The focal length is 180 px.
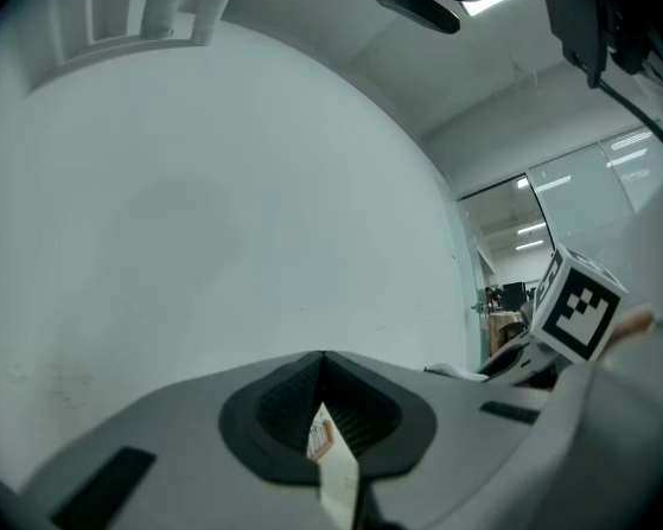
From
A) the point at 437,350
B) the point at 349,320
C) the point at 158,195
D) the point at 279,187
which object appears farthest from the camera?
the point at 437,350

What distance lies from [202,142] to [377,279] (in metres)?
0.608

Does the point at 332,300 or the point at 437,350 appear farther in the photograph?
the point at 437,350

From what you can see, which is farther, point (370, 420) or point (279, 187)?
point (279, 187)

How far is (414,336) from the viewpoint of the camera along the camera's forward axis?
64.6 centimetres

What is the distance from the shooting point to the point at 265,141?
410 mm

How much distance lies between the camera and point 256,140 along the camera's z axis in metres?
0.394

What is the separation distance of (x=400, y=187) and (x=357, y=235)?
1.662 feet

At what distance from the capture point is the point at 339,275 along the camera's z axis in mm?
470

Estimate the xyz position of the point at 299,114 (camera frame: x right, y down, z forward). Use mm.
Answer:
(-107, -539, 521)

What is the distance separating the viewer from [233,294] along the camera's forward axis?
0.297 m

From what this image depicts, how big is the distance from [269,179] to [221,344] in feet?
1.234

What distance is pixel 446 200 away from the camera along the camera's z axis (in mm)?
1511

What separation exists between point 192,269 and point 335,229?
36.1 cm

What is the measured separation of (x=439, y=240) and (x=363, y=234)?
2.521 feet

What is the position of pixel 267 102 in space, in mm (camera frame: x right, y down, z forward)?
(-200, -533, 442)

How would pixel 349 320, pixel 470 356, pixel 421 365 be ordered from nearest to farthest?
pixel 349 320 < pixel 421 365 < pixel 470 356

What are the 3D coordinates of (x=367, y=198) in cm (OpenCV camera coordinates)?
(13.2, -24.5, 63.3)

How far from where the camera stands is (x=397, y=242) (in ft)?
2.291

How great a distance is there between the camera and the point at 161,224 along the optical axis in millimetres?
237

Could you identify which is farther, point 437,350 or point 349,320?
point 437,350

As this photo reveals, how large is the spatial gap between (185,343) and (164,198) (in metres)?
0.266

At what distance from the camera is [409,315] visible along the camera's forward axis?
2.128 feet
